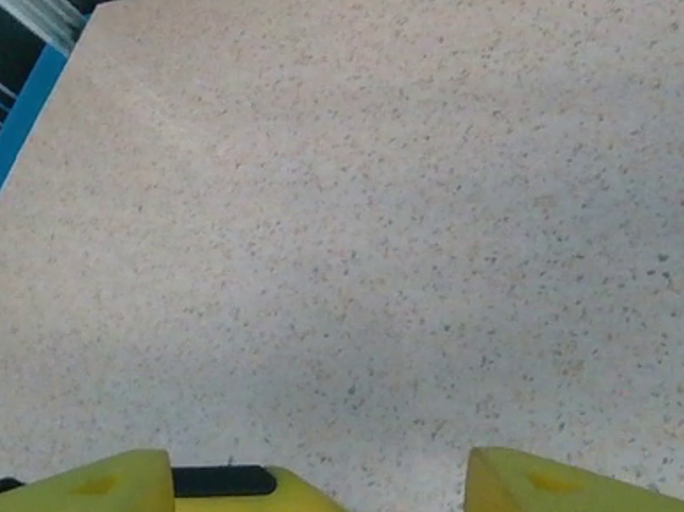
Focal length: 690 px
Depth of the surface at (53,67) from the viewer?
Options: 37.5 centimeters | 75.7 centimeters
75.7 centimeters
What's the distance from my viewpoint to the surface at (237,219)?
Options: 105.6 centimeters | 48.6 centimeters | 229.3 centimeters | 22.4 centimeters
48.6 centimeters
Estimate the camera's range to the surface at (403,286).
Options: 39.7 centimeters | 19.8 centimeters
39.7 centimeters
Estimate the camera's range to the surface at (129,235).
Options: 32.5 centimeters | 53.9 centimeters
53.9 centimeters
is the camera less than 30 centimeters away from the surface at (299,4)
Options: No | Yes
No
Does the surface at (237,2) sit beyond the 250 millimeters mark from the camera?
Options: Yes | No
Yes
